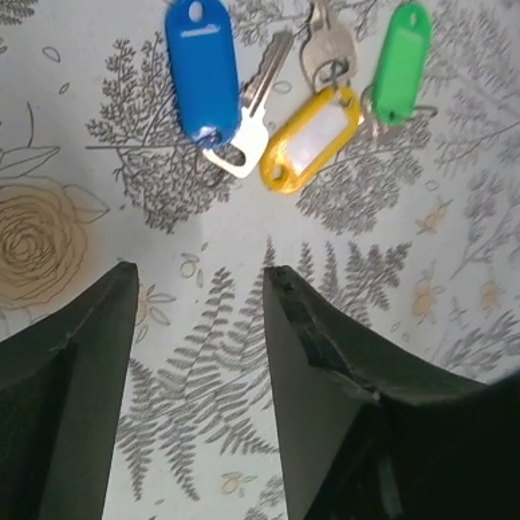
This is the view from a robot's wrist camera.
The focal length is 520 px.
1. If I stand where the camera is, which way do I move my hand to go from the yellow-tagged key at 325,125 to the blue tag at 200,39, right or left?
left
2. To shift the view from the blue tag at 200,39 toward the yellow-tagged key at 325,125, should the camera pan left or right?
right
